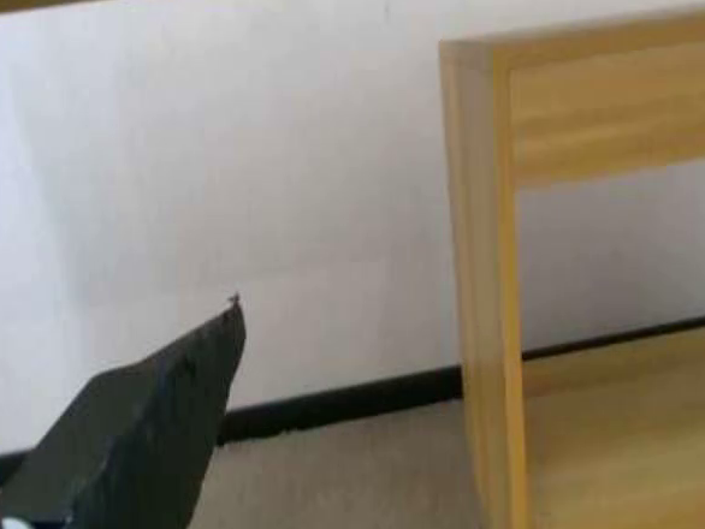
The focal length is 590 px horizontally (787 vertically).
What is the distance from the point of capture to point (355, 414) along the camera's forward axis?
106.9 cm

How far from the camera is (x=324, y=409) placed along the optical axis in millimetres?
1068

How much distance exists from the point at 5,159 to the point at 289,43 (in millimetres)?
467

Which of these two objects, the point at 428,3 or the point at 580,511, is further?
the point at 428,3

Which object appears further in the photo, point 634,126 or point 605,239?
point 605,239

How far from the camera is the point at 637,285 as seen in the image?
1002 mm

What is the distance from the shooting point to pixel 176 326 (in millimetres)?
1044

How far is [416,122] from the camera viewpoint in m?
0.970

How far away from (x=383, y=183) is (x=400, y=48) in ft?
0.537

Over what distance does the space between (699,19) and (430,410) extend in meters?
0.707

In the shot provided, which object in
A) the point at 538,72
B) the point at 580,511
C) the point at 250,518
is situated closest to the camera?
the point at 538,72

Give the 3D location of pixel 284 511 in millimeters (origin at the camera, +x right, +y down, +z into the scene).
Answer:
(-102, 285, 896)

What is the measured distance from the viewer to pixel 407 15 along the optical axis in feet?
3.077

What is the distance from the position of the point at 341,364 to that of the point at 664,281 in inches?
23.84

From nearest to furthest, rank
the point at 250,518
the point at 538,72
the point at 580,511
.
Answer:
the point at 538,72
the point at 580,511
the point at 250,518

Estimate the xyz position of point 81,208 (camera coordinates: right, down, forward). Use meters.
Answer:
(-0.432, -0.065, 1.018)

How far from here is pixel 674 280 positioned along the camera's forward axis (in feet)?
3.275

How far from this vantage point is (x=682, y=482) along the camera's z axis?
0.617 metres

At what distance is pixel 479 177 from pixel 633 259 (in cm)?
56.5

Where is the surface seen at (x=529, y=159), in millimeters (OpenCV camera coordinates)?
(150, -66, 478)

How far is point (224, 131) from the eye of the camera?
98.5cm

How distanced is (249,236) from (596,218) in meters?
0.598
